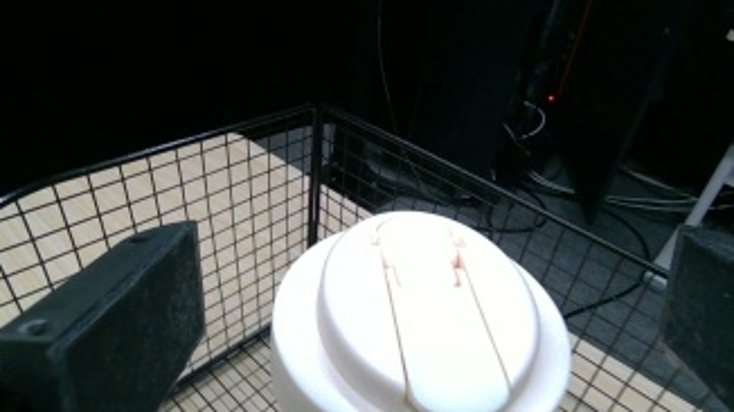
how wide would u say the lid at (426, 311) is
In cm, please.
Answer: 6 cm
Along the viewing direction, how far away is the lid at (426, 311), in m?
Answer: 0.13 m
